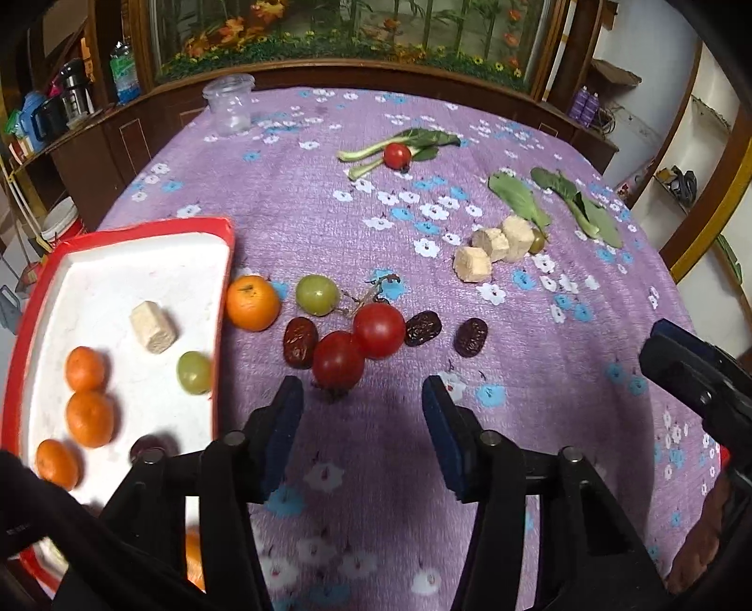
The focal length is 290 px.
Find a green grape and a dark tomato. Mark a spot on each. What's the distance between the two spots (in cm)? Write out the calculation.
Green grape: pixel (317, 293), depth ~ 18.0 cm
Dark tomato: pixel (379, 323), depth ~ 16.5 cm
Difference across the image ~ 4.2 cm
Depth difference = 18.0 - 16.5 = 1.5 cm
Total distance = sqrt(difference across the image**2 + depth difference**2) = sqrt(4.2**2 + 1.5**2) = 4.5 cm
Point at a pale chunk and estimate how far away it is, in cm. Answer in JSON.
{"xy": [155, 333], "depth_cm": 14.5}
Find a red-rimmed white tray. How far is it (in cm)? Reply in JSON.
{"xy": [176, 263], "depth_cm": 19.8}
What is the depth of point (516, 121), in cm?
107.6
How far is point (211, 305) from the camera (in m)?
0.19
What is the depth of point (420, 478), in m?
0.14
